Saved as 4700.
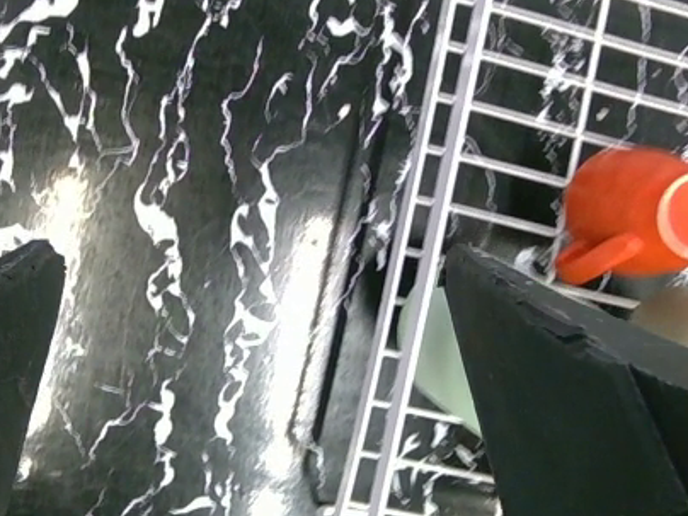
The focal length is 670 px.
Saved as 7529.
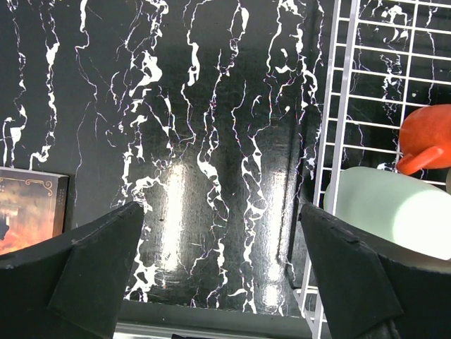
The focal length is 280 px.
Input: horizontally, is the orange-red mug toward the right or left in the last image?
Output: Right.
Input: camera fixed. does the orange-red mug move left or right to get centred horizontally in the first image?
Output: Left.
